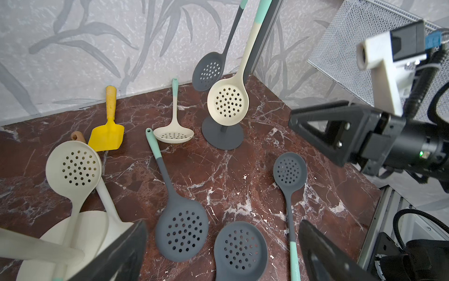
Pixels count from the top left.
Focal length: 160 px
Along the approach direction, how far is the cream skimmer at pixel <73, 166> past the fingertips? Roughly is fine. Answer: 195mm
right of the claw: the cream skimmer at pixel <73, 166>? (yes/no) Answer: no
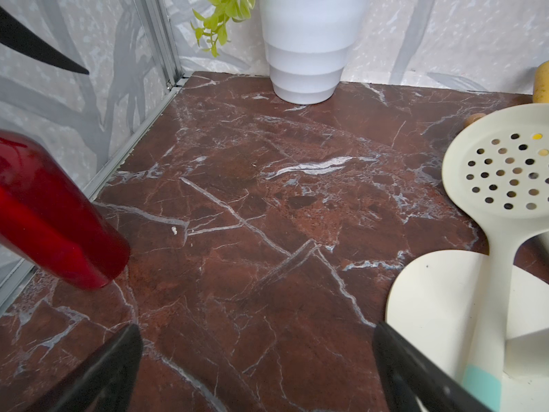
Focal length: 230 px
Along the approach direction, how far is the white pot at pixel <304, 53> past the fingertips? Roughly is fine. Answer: 244mm
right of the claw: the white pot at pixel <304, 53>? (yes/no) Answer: yes
